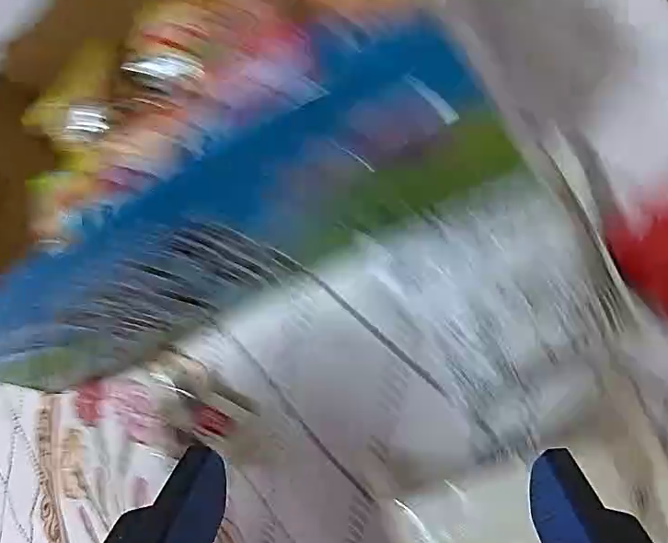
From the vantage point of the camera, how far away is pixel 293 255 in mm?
255

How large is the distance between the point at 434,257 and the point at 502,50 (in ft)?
0.354

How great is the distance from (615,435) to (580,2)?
19.9 cm

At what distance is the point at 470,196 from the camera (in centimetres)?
23.1

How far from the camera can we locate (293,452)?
10.81 inches

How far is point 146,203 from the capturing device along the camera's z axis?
0.627ft

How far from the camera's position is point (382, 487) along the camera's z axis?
24.4 centimetres

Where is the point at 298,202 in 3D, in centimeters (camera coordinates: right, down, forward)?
(-1.3, -2.6, 21.4)

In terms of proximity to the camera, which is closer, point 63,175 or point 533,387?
point 533,387

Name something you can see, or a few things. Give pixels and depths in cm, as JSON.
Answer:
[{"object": "white bag", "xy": [498, 329], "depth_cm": 22.2}, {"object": "box", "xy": [286, 201], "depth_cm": 21.2}]

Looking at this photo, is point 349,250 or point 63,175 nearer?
point 349,250

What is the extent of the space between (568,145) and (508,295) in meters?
0.070

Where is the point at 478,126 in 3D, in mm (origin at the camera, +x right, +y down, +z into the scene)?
(50, -51, 190)

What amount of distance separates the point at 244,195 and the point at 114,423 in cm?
24.3

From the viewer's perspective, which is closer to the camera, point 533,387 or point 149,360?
point 533,387

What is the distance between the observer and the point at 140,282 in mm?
245

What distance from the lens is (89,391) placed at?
387mm

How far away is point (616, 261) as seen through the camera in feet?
0.655
